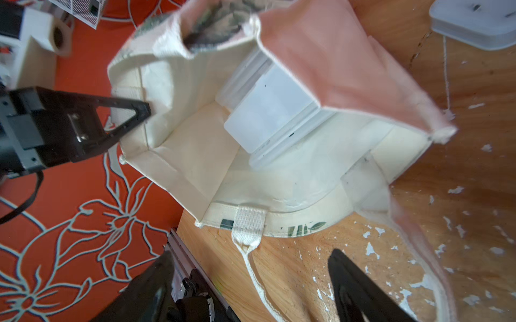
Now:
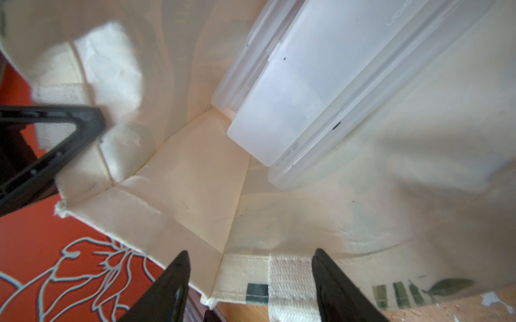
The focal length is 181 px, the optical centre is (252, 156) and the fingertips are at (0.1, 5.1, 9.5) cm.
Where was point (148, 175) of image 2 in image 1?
[170, 147]
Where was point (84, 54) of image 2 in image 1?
[144, 71]
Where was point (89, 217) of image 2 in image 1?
[137, 166]
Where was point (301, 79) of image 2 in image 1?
[275, 100]
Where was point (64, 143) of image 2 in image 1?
[128, 121]
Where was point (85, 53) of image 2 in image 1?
[144, 71]
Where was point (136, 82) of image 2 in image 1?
[170, 90]
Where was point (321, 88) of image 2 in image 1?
[286, 108]
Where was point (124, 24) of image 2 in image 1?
[169, 60]
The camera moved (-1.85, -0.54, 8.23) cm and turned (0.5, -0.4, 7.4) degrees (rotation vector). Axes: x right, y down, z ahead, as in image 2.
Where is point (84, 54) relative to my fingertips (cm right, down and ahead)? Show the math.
In image 1: (144, 71)
Lens distortion: small
Corrected for the turn = (144, 71) rotated by (-0.5, 0.4, -7.4) degrees = (136, 88)
Shift in x = 136 − 84 = 52 px
Pixels from centre = 136 − 252 = -116 px
Depth = (focal length × move right − pixels from centre × move ahead) / shift = (181 × (-1.85) − (-116) × 8.23) / 52 = (-334.85 − (-954.68)) / 52 = 619.83 / 52 = 11.9 cm
Right of the camera ≈ -11.1 cm
Down from the camera ≈ -6.3 cm
Offset = (right, down, depth) − fingertips = (-11.1, -6.3, 11.9) − (0.1, 5.1, 9.5) = (-11.2, -11.4, 2.4) cm
Is that point where the fingertips would close? no
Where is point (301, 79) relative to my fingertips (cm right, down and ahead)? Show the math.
In image 1: (275, 100)
Lens distortion: small
Corrected for the turn = (275, 100) rotated by (-0.5, 0.4, -7.4) degrees = (269, 99)
Shift in x = 269 − 301 = -32 px
Pixels from centre = 269 − 252 = 17 px
Depth = (focal length × move right − pixels from centre × move ahead) / shift = (181 × (-1.85) − 17 × 8.23) / (-32) = (-334.85 − 139.91) / (-32) = -474.76 / (-32) = 14.8 cm
Right of the camera ≈ 4.1 cm
Down from the camera ≈ -5.9 cm
Offset = (right, down, depth) − fingertips = (4.1, -5.9, 14.8) − (0.1, 5.1, 9.5) = (4.0, -11.0, 5.3) cm
Is that point where the fingertips would close? no
